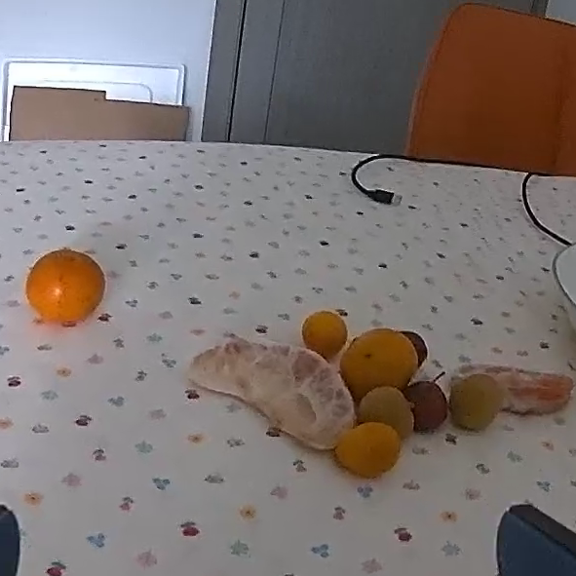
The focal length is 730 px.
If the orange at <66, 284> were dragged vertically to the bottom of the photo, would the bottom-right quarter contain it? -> no
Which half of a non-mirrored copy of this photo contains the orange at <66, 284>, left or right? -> left
